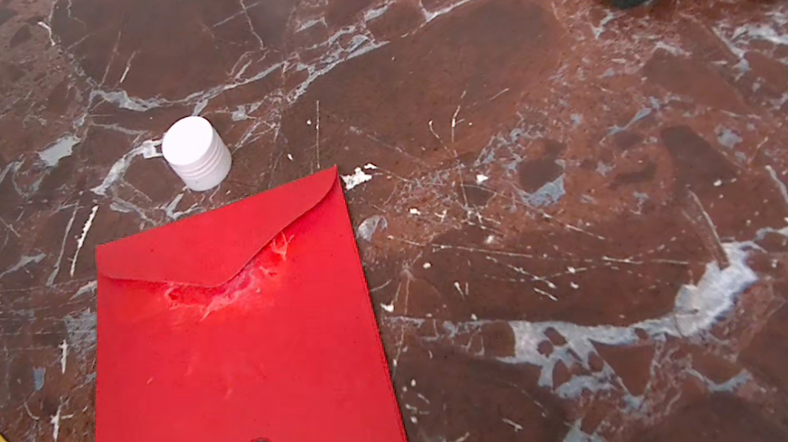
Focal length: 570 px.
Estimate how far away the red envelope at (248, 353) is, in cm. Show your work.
Physical size ~ 10.9 cm
Edge pixels: (96, 401), (374, 315)
Apparent size = sqrt((374 - 96)**2 + (401 - 315)**2) = 291 px
Depth = focal length * physical size / apparent size = 570 * 10.9 / 291 = 21.4 cm
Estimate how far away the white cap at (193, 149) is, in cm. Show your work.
Physical size ~ 3.1 cm
Edge pixels: (175, 124), (218, 183)
Apparent size = sqrt((218 - 175)**2 + (183 - 124)**2) = 73 px
Depth = focal length * physical size / apparent size = 570 * 3.1 / 73 = 24.2 cm
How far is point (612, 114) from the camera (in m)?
0.233
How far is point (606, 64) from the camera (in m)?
0.246
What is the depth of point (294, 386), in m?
0.201
